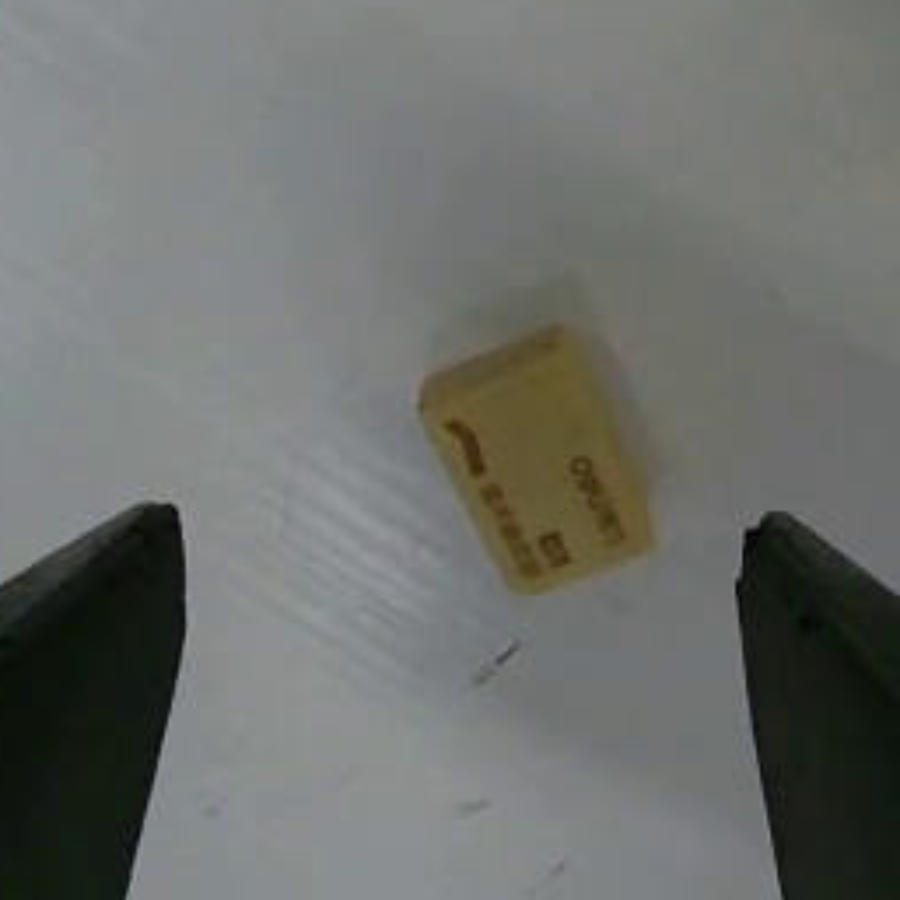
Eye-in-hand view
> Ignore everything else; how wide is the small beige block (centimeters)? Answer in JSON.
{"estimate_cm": 2.4}
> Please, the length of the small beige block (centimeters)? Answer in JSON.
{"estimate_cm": 3.4}
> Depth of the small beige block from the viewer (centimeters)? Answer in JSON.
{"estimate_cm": 18.6}
